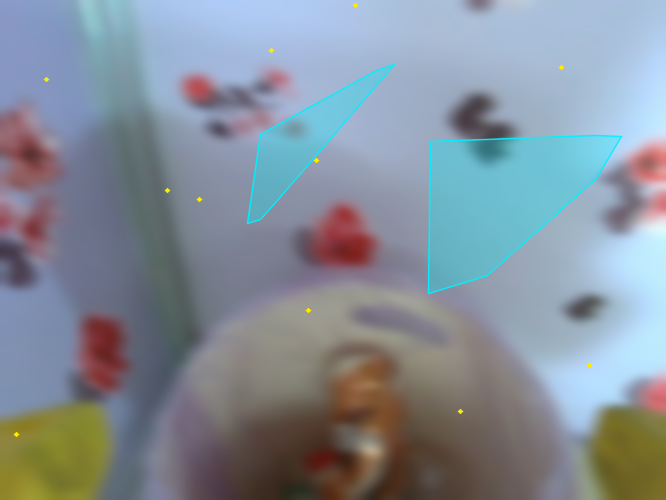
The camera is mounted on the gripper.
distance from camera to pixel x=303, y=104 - 16.9 inches.
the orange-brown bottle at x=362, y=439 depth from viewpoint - 15.4 inches.
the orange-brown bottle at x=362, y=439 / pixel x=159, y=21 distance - 15.2 inches.
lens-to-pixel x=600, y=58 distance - 13.9 inches.
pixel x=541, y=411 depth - 12.4 inches.
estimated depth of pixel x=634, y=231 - 17.1 inches.
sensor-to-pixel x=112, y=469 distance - 22.8 inches.
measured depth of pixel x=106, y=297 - 20.0 inches.
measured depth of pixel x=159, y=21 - 16.2 inches.
